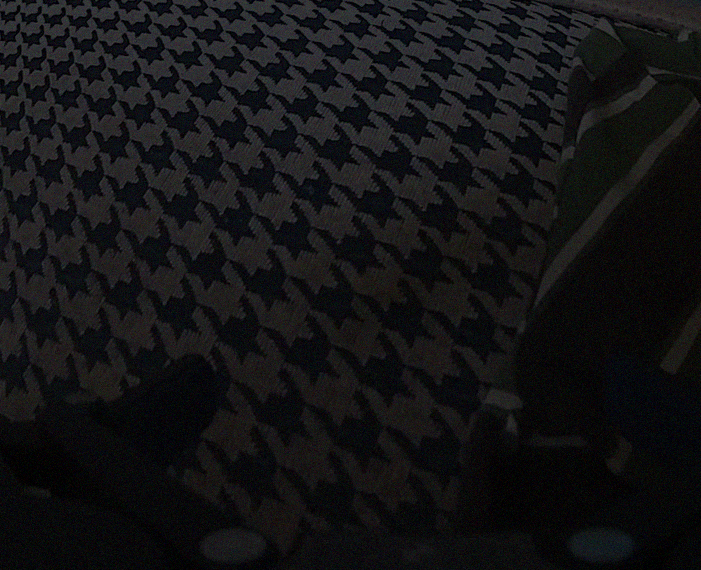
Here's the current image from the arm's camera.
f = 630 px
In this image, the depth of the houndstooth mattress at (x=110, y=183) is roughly 248mm.
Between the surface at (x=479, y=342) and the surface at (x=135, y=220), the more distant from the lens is the surface at (x=135, y=220).
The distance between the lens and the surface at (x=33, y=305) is 214mm.
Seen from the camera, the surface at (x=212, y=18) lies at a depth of 314mm.
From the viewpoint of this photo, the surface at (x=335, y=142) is 249mm away.
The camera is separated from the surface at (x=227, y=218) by 234mm.
